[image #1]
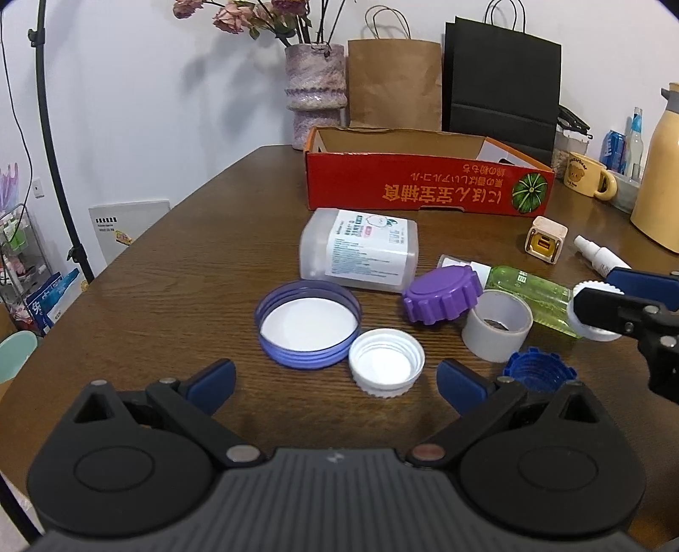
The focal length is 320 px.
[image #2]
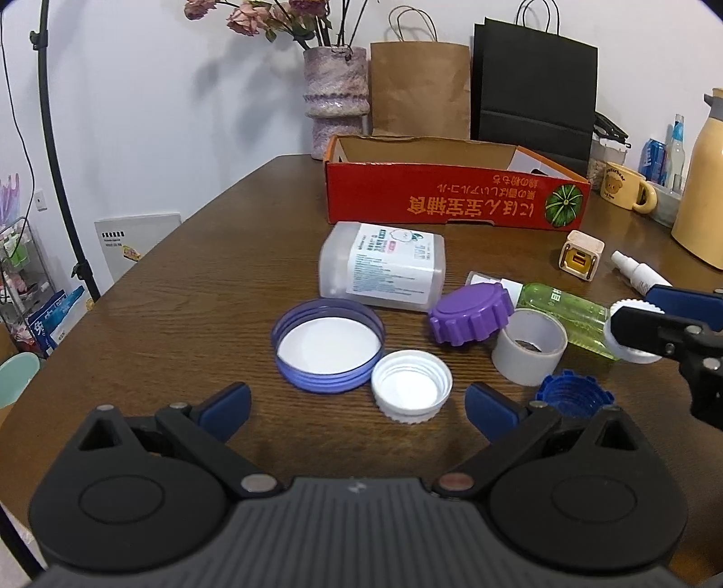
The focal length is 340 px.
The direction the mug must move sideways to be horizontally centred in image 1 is left.
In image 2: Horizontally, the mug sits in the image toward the right.
